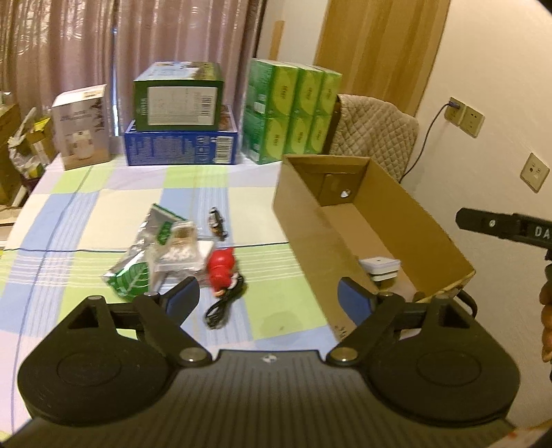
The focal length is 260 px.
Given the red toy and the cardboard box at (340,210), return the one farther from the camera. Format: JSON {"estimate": "cardboard box"}
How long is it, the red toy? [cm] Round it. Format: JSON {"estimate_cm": 7}
